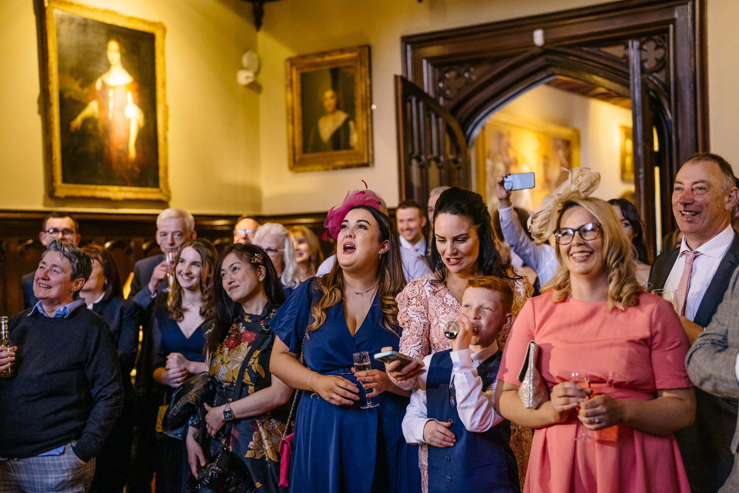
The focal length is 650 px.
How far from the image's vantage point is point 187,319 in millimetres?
3686

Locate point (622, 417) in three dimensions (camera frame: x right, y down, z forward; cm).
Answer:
(67, 45, 171)

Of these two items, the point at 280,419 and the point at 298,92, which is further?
the point at 298,92

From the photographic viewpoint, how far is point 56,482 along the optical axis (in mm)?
3016

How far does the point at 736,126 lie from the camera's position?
5598 millimetres

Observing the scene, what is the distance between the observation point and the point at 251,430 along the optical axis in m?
3.01

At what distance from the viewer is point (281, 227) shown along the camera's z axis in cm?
446

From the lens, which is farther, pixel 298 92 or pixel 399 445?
pixel 298 92

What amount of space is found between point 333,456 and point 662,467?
3.92ft

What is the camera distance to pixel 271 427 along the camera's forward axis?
3057mm

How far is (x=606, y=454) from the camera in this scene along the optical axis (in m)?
1.79

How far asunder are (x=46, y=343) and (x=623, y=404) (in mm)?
2583

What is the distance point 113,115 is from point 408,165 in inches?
116

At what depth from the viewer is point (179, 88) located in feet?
22.9

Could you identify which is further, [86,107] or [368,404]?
[86,107]

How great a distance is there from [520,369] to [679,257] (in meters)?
1.19

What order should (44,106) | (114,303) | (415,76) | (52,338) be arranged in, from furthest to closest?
(415,76) > (44,106) > (114,303) > (52,338)

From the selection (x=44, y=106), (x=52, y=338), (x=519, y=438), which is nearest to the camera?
(x=519, y=438)

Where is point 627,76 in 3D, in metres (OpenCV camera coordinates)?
(2.49, -1.65, 6.27)

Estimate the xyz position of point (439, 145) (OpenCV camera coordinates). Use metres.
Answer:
(0.70, -1.02, 6.52)

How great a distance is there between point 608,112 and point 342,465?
459 inches

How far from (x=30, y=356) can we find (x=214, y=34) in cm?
522

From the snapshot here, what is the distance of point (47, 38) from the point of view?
5.64 metres
